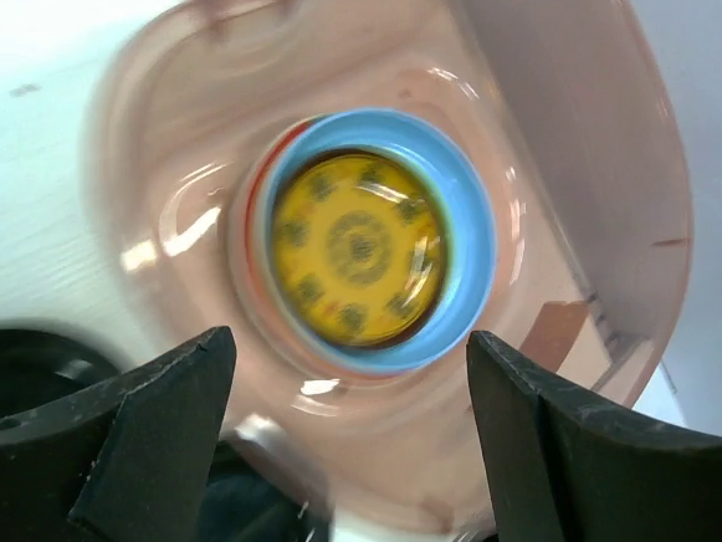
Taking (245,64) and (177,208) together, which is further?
(245,64)

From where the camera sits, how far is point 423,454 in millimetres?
432

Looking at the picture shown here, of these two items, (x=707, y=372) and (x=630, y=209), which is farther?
(x=707, y=372)

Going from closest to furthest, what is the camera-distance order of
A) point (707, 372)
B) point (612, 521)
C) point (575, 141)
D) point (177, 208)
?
1. point (612, 521)
2. point (177, 208)
3. point (575, 141)
4. point (707, 372)

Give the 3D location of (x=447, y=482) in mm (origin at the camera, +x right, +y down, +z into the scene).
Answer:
(81, 196, 443)

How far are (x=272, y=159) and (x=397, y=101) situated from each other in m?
0.168

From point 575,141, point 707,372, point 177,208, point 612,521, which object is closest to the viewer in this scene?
point 612,521

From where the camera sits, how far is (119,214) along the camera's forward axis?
1.110ft

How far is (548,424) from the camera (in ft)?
0.267

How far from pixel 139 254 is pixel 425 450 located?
0.290 meters

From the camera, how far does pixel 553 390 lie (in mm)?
92

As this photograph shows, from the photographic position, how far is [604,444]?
6.2cm

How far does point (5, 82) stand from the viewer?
0.316m

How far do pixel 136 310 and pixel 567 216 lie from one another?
1.460 feet

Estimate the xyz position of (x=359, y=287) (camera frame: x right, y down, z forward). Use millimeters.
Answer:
(-1, 13, 365)

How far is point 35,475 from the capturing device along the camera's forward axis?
2.45 inches

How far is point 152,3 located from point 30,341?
255 millimetres

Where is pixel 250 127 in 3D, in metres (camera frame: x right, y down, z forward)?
(-0.088, -0.114, 0.390)

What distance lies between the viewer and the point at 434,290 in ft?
1.295

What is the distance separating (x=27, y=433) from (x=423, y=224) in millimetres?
346

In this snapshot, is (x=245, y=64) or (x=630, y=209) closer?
(x=245, y=64)

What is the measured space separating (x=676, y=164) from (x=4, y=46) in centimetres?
50.1

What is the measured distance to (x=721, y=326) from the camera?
1.712 feet
